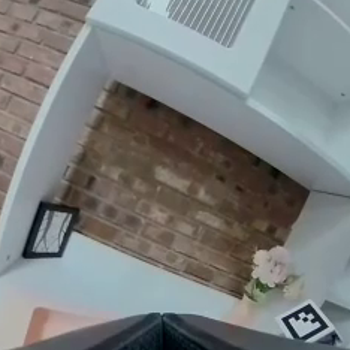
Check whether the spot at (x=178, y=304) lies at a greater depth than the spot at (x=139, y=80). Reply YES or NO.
YES
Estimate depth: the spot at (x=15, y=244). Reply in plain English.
It's about 407mm away.
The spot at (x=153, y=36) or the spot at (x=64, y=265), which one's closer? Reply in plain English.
Should be the spot at (x=153, y=36).
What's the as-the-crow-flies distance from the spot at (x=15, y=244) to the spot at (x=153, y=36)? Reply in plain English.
Around 487mm.
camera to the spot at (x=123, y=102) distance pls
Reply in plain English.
It's roughly 654mm from the lens.
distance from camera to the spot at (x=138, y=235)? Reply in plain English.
Its depth is about 679mm.
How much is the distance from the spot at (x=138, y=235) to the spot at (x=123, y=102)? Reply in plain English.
409mm
